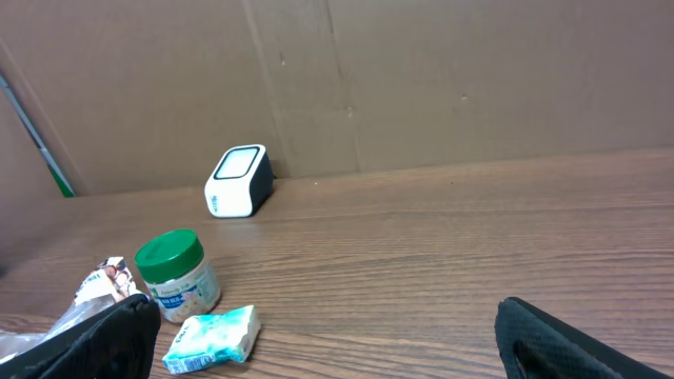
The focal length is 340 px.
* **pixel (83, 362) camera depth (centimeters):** 6.7
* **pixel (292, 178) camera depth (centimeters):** 69.6
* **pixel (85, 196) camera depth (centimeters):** 92.4
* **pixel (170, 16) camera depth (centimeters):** 62.2
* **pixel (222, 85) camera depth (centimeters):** 65.7
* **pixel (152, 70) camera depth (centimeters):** 68.5
